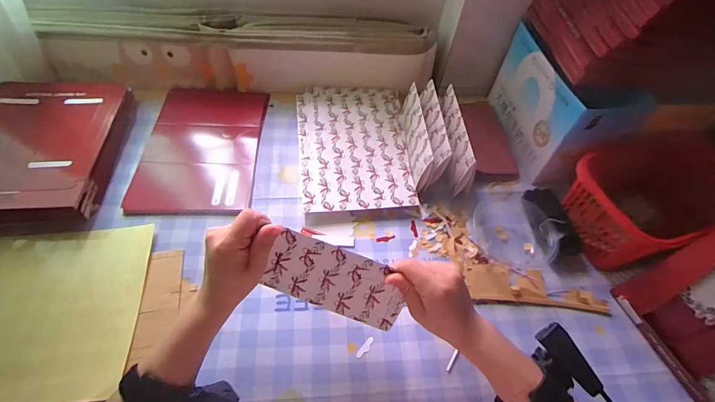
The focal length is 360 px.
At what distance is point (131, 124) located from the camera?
0.60 metres

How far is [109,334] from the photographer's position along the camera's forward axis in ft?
1.37

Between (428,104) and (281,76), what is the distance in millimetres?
281

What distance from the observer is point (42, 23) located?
0.57 metres

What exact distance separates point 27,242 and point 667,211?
93.0cm

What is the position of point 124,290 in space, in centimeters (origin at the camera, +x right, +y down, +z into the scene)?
(-28.6, 10.9, 44.4)

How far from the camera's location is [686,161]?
556 mm

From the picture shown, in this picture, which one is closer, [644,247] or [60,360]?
[60,360]

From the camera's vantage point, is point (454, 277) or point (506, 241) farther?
point (506, 241)

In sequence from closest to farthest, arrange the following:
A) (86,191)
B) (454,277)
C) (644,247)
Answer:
(454,277) < (644,247) < (86,191)

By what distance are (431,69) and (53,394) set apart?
0.72 m

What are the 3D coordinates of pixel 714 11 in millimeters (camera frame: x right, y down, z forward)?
(487, -259, 495)

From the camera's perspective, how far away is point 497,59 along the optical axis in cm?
66.1

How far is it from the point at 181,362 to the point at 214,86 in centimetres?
51.4

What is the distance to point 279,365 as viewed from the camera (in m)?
0.42

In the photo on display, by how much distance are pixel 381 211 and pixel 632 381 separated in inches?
14.68

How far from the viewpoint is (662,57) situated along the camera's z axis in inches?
21.98

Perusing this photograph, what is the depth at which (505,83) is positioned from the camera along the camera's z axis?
66.2 centimetres

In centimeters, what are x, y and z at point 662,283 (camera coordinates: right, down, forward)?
(35.6, 9.6, 42.3)

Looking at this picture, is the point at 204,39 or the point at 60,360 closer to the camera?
the point at 60,360

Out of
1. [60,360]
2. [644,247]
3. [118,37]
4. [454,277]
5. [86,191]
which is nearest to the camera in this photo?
[454,277]

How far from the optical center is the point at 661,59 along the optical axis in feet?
1.84

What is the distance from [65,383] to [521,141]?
0.71 m
